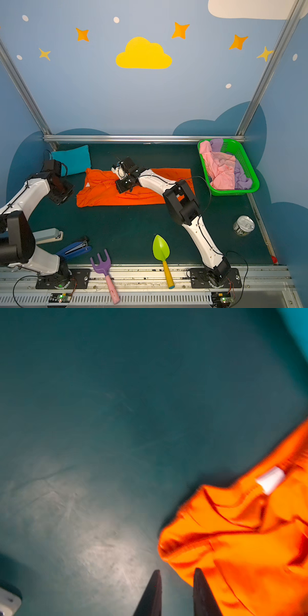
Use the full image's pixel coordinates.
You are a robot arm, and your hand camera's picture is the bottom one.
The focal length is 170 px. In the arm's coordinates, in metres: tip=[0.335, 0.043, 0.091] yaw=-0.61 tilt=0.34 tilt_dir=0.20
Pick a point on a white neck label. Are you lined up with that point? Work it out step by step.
White neck label: pixel (270, 480)
Spot straight below the gripper: (158, 503)
Offset right in the picture ≈ 0.119 m
Offset up in the picture ≈ 0.016 m
Picture right, in the arm's axes = (cos(yaw), sin(yaw)) = (cos(-0.61), sin(-0.61)) = (0.820, -0.573)
Picture up, in the arm's axes = (-sin(yaw), cos(yaw)) = (0.573, 0.820)
Move = offset right * picture right + offset up * picture up = 0.119 * (0.820, -0.573) + 0.016 * (0.573, 0.820) = (0.107, -0.055) m
Goal = tip + move = (0.335, 0.043) + (0.107, -0.055) = (0.442, -0.012) m
Distance to move = sqrt(0.107^2 + (-0.055)^2) = 0.120 m
Lined up (within 0.02 m)? 0.120 >= 0.02, so no
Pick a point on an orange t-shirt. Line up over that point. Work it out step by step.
Orange t-shirt: pixel (280, 548)
Spot straight below the gripper: (158, 503)
Offset right in the picture ≈ 0.137 m
Offset up in the picture ≈ -0.059 m
Picture right, in the arm's axes = (cos(yaw), sin(yaw)) = (cos(-0.61), sin(-0.61)) = (0.820, -0.573)
Picture up, in the arm's axes = (-sin(yaw), cos(yaw)) = (0.573, 0.820)
Move = offset right * picture right + offset up * picture up = 0.137 * (0.820, -0.573) + (-0.059) * (0.573, 0.820) = (0.079, -0.127) m
Goal = tip + move = (0.335, 0.043) + (0.079, -0.127) = (0.414, -0.084) m
Distance to move = sqrt(0.079^2 + (-0.127)^2) = 0.150 m
Lined up already (within 0.02 m)? 0.150 >= 0.02, so no
